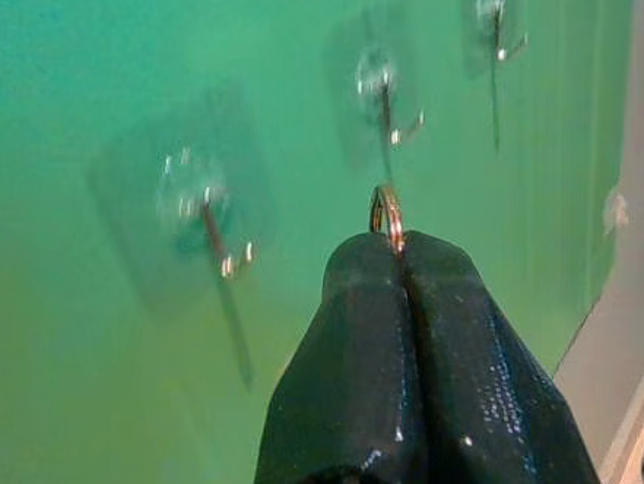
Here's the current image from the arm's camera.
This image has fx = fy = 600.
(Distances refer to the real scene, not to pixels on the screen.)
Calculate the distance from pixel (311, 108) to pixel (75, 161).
8.1 cm

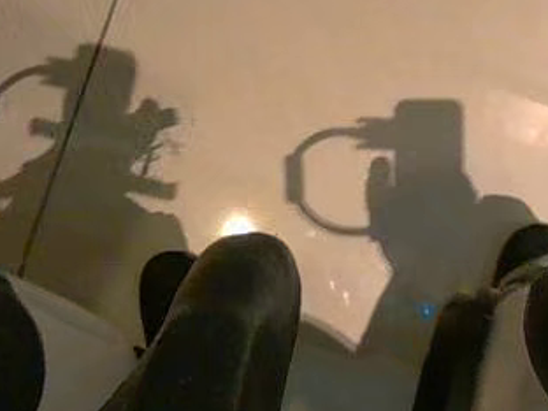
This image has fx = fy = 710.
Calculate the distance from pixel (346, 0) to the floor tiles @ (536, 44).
16.9 cm

